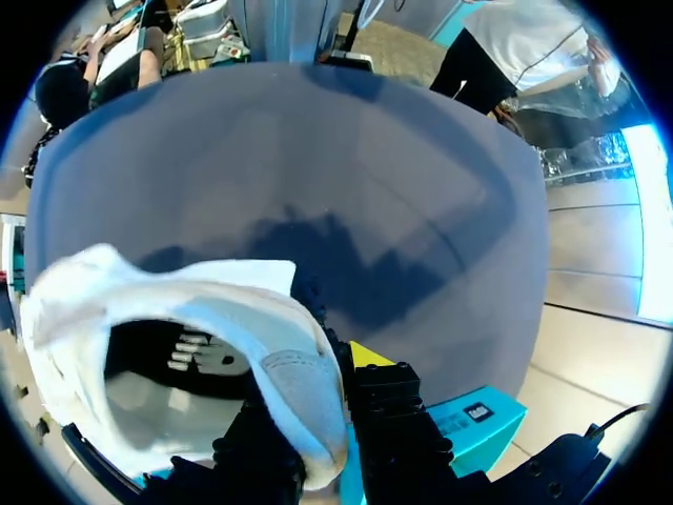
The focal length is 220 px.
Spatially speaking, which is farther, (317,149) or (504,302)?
(504,302)

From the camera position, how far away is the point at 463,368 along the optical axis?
0.36 meters

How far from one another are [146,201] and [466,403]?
69.6 centimetres

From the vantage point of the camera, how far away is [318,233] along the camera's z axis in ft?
0.98

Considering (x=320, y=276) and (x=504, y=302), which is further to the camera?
(x=504, y=302)

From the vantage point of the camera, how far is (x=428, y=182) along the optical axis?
32.8cm

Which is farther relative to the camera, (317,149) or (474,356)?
(474,356)

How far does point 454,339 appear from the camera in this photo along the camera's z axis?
1.140ft

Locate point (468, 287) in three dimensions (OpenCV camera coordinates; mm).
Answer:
(244, 54, 349)

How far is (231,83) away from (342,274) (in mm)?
372

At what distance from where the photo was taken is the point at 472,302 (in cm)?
35.3

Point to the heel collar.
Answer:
(289, 363)

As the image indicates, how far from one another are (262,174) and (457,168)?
0.34 m

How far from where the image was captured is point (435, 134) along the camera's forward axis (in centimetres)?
33.1

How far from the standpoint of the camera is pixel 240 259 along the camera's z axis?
27.9 centimetres

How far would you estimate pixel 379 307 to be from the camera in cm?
31.6

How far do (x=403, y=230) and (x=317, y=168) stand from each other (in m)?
0.15

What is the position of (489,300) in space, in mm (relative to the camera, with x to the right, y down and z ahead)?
(312, 85, 363)
